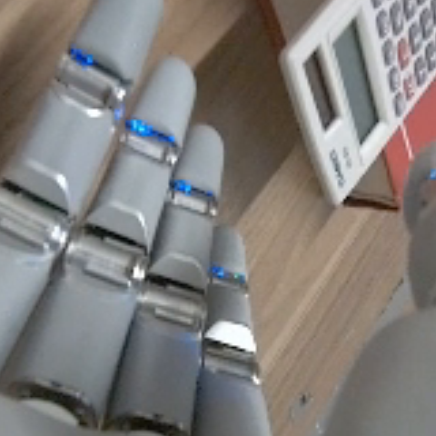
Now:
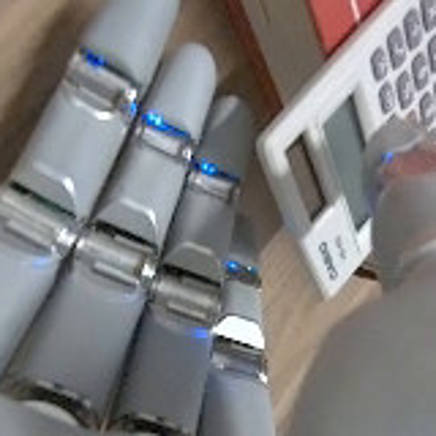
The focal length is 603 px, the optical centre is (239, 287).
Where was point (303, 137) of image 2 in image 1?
[317, 53]
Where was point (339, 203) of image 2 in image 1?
[345, 117]
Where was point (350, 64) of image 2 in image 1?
out of view
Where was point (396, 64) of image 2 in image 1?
out of view
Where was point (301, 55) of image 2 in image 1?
out of view
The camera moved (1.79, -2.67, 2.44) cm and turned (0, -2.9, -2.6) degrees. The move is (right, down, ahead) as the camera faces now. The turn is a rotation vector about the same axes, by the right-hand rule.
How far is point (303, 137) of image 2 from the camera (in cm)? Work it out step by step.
In image 1: (317, 53)
Lens distortion: small, but non-square pixels can throw off triangulation
Depth by eye ~ 14.4 cm
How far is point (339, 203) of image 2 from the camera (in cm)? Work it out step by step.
In image 1: (345, 117)
Lens distortion: small, but non-square pixels can throw off triangulation
Depth by eye ~ 16.0 cm
